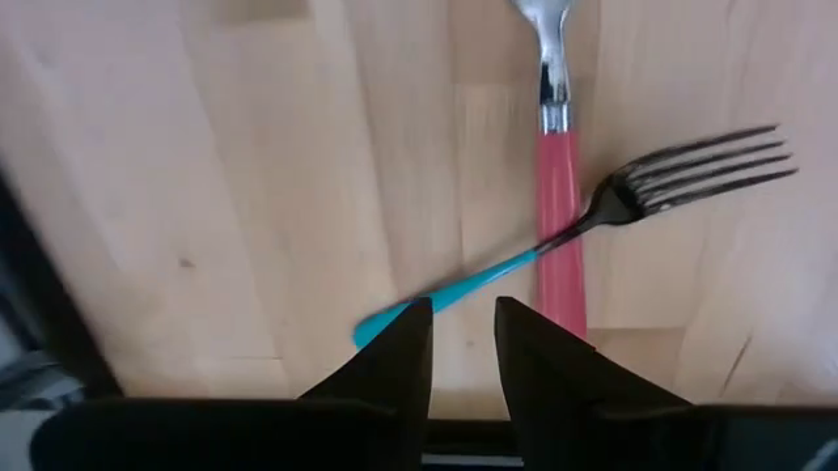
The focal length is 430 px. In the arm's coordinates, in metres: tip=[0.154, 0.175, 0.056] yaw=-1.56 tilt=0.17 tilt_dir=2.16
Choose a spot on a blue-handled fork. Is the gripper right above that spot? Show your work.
Blue-handled fork: at (489, 275)
Where the gripper would land: (473, 217)
Offset right in the image ≈ 0.008 m
Offset up in the image ≈ -0.022 m
Image right, in the arm's axes = (cos(yaw), sin(yaw)) = (cos(-1.56), sin(-1.56)) = (0.011, -1.000)
Image up, in the arm's axes = (-sin(yaw), cos(yaw)) = (1.000, 0.011)
Move = offset right × image right + offset up × image up = 0.008 × (0.011, -1.000) + (-0.022) × (1.000, 0.011) = (-0.022, -0.008) m
Target = tip + move = (0.154, 0.175) + (-0.022, -0.008) = (0.132, 0.167) m
Distance to move = √((-0.022)² + (-0.008)²) = 0.023 m
Lined up (within 0.02 m)? 0.023 ≥ 0.02, so no
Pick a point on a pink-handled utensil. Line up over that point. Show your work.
Pink-handled utensil: at (561, 196)
Where the gripper would land: (473, 217)
Offset right in the image ≈ 0.031 m
Offset up in the image ≈ 0.014 m
Image right, in the arm's axes = (cos(yaw), sin(yaw)) = (cos(-1.56), sin(-1.56)) = (0.011, -1.000)
Image up, in the arm's axes = (-sin(yaw), cos(yaw)) = (1.000, 0.011)
Move = offset right × image right + offset up × image up = 0.031 × (0.011, -1.000) + 0.014 × (1.000, 0.011) = (0.014, -0.031) m
Target = tip + move = (0.154, 0.175) + (0.014, -0.031) = (0.168, 0.144) m
Distance to move = √(0.014² + (-0.031)²) = 0.034 m
Already lined up (within 0.02 m)? 0.034 ≥ 0.02, so no
